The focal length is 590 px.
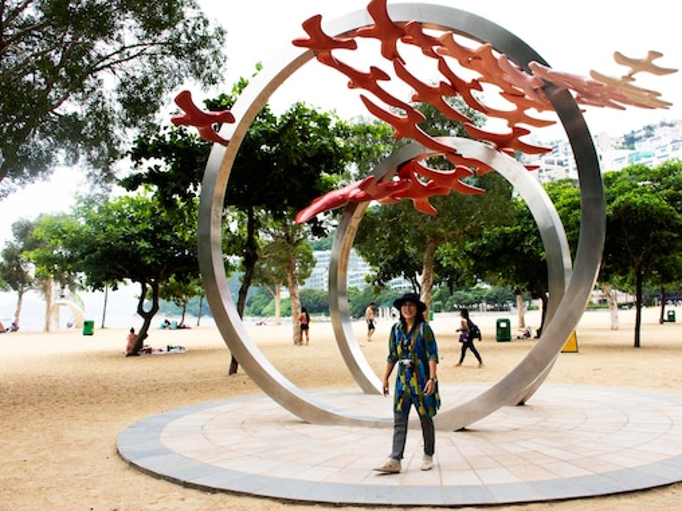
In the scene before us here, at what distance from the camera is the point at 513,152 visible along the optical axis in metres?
10.3

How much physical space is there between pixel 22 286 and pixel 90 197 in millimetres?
48585

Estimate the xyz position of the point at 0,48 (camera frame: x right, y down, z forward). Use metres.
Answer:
(-7.06, -4.30, 12.74)

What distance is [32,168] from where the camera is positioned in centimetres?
1488

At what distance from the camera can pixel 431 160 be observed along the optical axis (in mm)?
22023

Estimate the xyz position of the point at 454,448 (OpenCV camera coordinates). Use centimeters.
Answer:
(128, 217, 660)

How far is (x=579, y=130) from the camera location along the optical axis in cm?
686

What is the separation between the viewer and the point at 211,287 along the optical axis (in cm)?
871

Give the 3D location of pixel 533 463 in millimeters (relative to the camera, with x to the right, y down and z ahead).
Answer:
(1927, 2081, 5834)

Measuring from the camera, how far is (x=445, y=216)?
75.4 feet

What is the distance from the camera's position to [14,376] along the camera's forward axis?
17.7 metres

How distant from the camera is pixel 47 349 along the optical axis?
3028cm

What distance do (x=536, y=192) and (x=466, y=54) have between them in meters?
2.73

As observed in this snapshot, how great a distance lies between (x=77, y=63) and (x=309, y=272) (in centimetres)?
2907

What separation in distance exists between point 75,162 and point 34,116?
105 inches

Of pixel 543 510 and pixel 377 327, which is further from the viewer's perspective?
pixel 377 327

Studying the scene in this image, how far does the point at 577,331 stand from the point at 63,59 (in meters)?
28.6

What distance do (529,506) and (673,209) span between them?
718 inches

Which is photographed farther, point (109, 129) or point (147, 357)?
point (147, 357)

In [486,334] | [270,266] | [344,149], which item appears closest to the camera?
[344,149]

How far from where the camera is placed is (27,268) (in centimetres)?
5915

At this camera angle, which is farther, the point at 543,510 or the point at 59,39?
the point at 59,39

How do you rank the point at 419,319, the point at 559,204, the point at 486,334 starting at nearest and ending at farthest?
the point at 419,319, the point at 559,204, the point at 486,334
